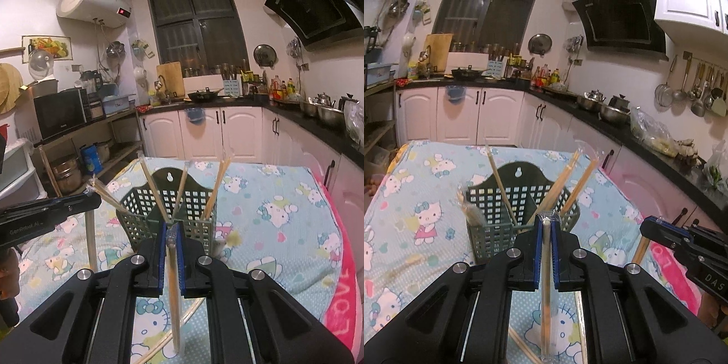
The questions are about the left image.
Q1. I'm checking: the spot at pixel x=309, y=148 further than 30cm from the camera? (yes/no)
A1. Yes.

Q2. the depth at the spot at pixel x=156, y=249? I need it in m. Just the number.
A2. 0.087

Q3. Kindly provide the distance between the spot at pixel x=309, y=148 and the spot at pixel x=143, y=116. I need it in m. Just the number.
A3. 1.543

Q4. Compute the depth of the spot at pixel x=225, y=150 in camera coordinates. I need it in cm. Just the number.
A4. 168.5

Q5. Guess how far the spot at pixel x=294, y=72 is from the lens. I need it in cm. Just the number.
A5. 134.0

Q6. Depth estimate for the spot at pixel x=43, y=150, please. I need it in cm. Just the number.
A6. 67.5

